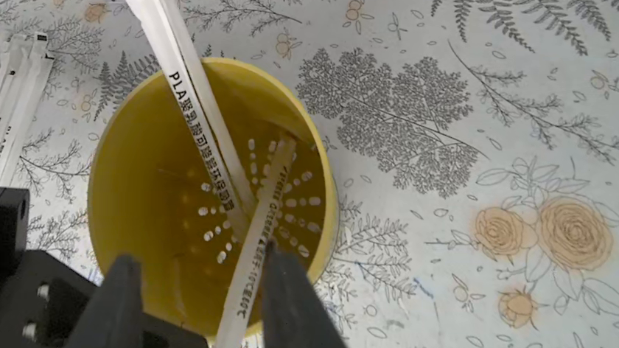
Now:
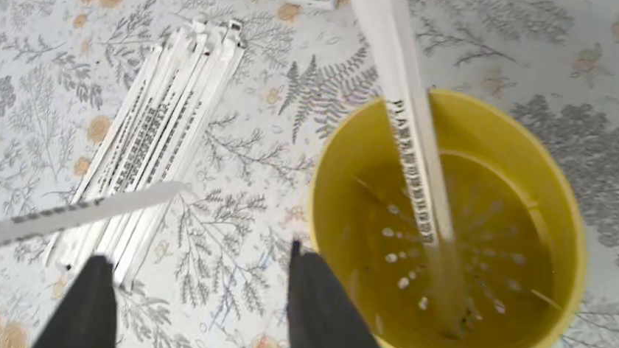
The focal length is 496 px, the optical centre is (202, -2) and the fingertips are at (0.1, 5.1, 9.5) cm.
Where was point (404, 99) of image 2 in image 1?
[179, 69]
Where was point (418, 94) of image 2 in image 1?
[191, 61]
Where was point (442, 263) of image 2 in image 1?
[244, 225]
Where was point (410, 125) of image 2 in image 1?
[190, 95]
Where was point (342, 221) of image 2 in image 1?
[155, 213]
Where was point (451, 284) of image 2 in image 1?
[254, 243]
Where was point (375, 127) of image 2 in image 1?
[163, 107]
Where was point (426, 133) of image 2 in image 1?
[206, 99]
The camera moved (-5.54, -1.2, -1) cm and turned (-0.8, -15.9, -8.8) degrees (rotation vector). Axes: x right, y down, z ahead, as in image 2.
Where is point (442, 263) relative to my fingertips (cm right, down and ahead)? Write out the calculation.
Same point in image 1: (244, 225)
Lens distortion: small
Without the rotation = (244, 225) rotated by (0.8, 15.9, 8.8) degrees = (351, 244)
Disparity in x = 351 − 442 = -91 px
Pixels from centre = 351 − 202 = 149 px
Depth = (focal length × move right − pixels from centre × move ahead) / disparity = (496 × (-5.54) − 149 × (-1)) / (-91) = (-2747.84 − (-149)) / (-91) = -2598.84 / (-91) = 28.6 cm
Right of the camera ≈ 13.9 cm
Down from the camera ≈ 14.3 cm
From the fingertips = (right, down, depth) − fingertips = (13.9, 14.3, 28.6) − (0.1, 5.1, 9.5) = (13.8, 9.2, 19.1) cm
Between the fingers? no
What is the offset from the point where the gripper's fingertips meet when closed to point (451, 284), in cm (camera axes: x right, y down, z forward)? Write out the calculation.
Same point in image 1: (254, 243)
Lens distortion: small
Without the rotation = (254, 243) rotated by (0.8, 15.9, 8.8) degrees = (359, 265)
Disparity in x = 359 − 451 = -92 px
Pixels from centre = 359 − 202 = 157 px
Depth = (focal length × move right − pixels from centre × move ahead) / disparity = (496 × (-5.54) − 157 × (-1)) / (-92) = (-2747.84 − (-157)) / (-92) = -2590.84 / (-92) = 28.2 cm
Right of the camera ≈ 14.2 cm
Down from the camera ≈ 15.2 cm
From the fingertips = (right, down, depth) − fingertips = (14.2, 15.2, 28.2) − (0.1, 5.1, 9.5) = (14.1, 10.1, 18.7) cm
Between the fingers? no
